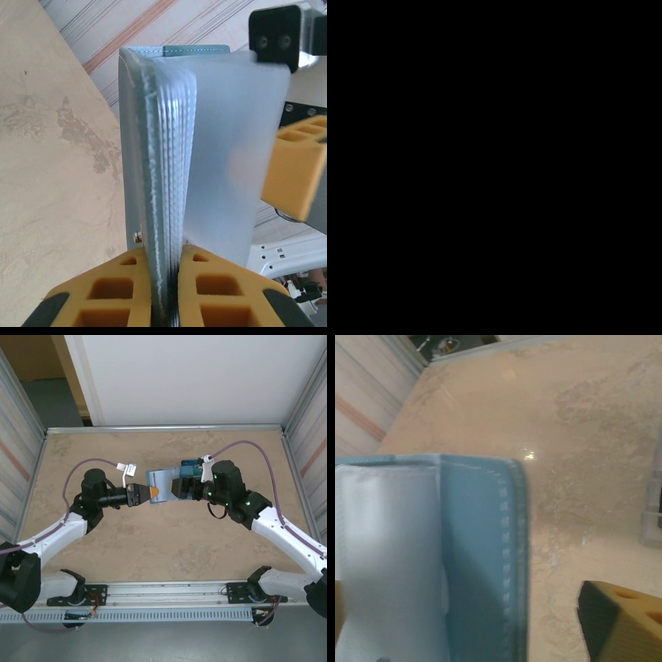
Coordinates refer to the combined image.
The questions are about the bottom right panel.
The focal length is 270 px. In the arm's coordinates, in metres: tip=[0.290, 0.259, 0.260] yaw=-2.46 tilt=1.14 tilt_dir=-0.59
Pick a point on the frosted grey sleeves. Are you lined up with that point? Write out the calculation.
Frosted grey sleeves: at (381, 539)
Going straight down, the gripper lands at: (476, 598)
Offset right in the image ~ -0.025 m
Offset up in the image ~ 0.019 m
Image right, in the arm's axes = (cos(yaw), sin(yaw)) = (cos(-2.46), sin(-2.46)) = (-0.777, -0.630)
Image up, in the arm's axes = (-sin(yaw), cos(yaw)) = (0.630, -0.777)
Move = offset right * image right + offset up * image up = -0.025 * (-0.777, -0.630) + 0.019 * (0.630, -0.777) = (0.031, 0.001) m
Target = tip + move = (0.290, 0.259) + (0.031, 0.001) = (0.321, 0.260) m
Distance to move = sqrt(0.031**2 + 0.001**2) = 0.031 m
Lined up (within 0.02 m)? 0.031 >= 0.02, so no
